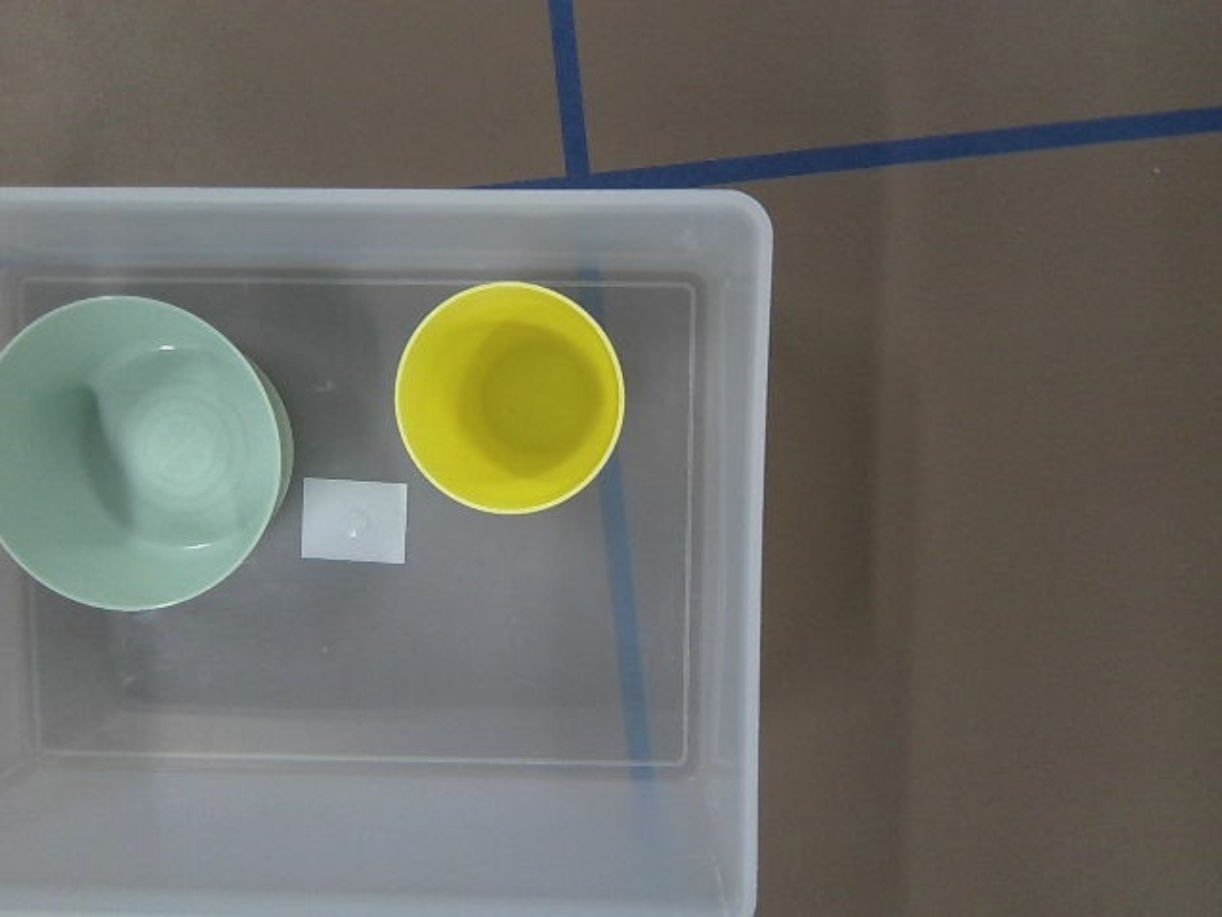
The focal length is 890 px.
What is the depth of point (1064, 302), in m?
0.375
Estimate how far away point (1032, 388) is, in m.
0.378
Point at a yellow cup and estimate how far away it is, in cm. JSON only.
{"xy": [512, 396], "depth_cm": 38.0}
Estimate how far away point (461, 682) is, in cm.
39.0
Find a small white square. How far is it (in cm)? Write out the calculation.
Location: (358, 520)
Edges: (300, 518), (407, 524)
Span in the image = sqrt((407 - 300)**2 + (524 - 518)**2) = 107 px
Actual span ~ 4.7 cm
Distance from the camera = focal length * actual span / span in the image = 890 * 4.7 / 107 = 39.1 cm
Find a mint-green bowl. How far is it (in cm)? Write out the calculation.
Location: (140, 447)
Edges: (147, 298), (147, 610)
Span in the image = 610 - 298 = 312 px
Actual span ~ 12.2 cm
Distance from the camera = focal length * actual span / span in the image = 890 * 12.2 / 312 = 34.8 cm
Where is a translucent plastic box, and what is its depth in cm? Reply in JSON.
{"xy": [737, 575], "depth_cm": 29.8}
